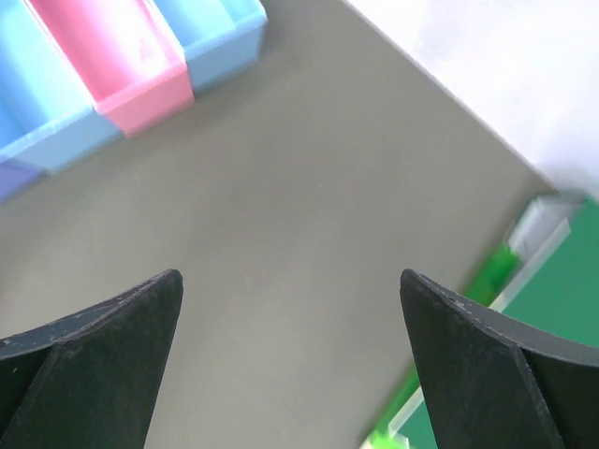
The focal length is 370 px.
**Question:** Between the point at column 63, row 336 and the point at column 517, row 51, what's closest to the camera?
**Answer:** the point at column 63, row 336

**Question:** Is the bins near column 152, row 92 at less than 0.7m from the camera?
**Answer:** yep

**Question:** Let me know the depth of the point at column 476, row 115.
**Answer:** approx. 0.387m

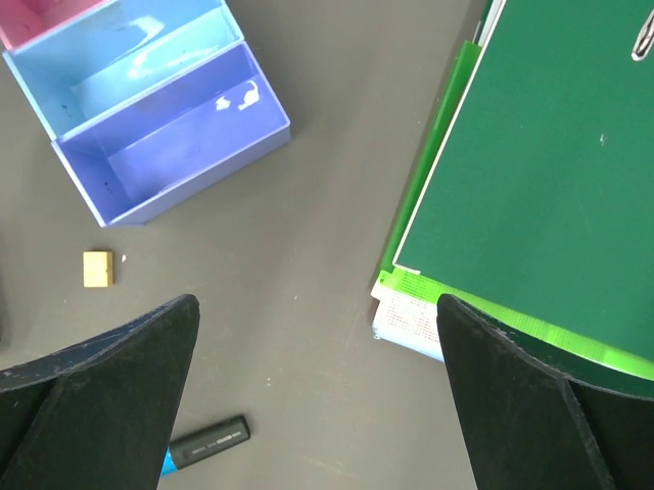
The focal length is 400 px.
**Question:** Is the point at column 105, row 58 at less than 0.24m from the camera?
**Answer:** nope

**Question:** Let me know the depth of the point at column 542, row 46.
**Answer:** approx. 0.325m

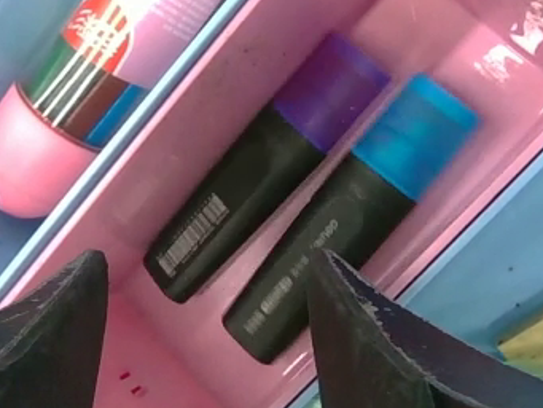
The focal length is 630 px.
**Question:** Is the purple-capped marker near column 263, row 174 at less than 0.5m from the camera?
**Answer:** yep

**Question:** Let me know the depth of the blue-capped marker near column 351, row 214.
**Answer:** approx. 0.198m

